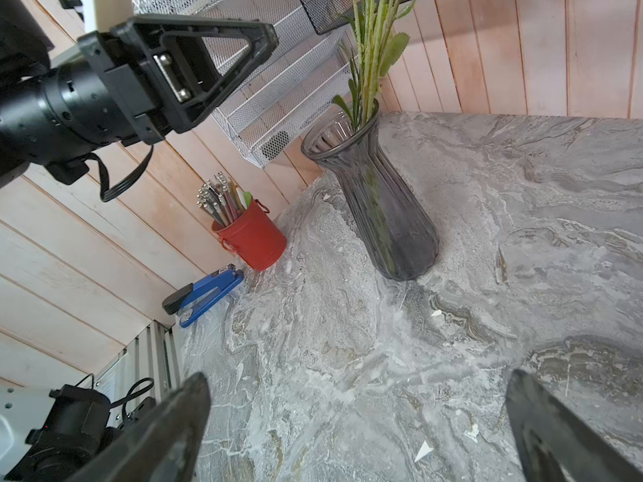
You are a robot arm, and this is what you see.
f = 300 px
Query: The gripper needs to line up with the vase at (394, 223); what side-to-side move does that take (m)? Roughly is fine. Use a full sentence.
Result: The side-to-side move that centers the gripper on the vase at (394, 223) is 0.04 m to the right.
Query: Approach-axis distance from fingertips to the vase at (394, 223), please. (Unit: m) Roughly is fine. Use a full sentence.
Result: Along the tool axis, the vase at (394, 223) sits beyond the tool tip by 0.26 m.
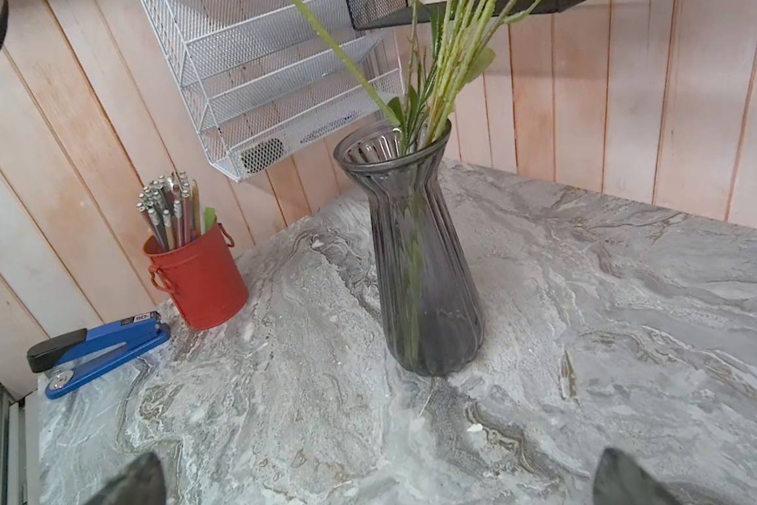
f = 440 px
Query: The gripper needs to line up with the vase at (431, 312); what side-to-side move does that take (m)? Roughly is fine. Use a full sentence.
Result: The side-to-side move that centers the gripper on the vase at (431, 312) is 0.04 m to the right.
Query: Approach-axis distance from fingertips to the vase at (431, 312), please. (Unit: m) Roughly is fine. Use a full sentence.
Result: Along the tool axis, the vase at (431, 312) sits beyond the tool tip by 0.25 m.
